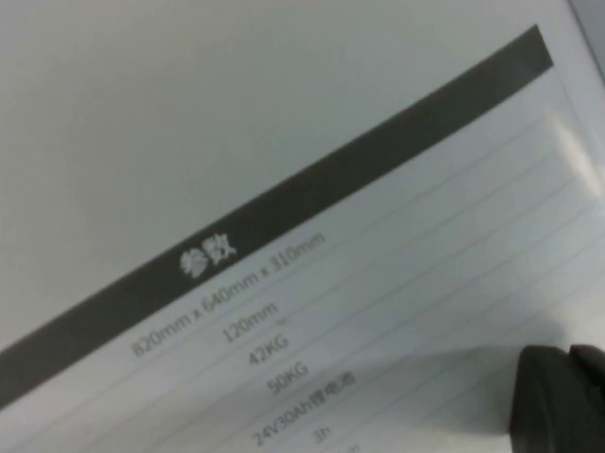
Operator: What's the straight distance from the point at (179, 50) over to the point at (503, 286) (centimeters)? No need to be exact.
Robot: 7 cm
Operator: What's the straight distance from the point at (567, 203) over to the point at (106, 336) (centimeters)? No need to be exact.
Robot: 9 cm
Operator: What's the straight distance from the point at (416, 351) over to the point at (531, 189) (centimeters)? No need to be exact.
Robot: 4 cm
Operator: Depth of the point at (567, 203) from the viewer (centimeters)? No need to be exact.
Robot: 13 cm
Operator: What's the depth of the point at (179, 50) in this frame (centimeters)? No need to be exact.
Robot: 11 cm
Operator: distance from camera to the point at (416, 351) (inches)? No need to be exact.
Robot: 5 in
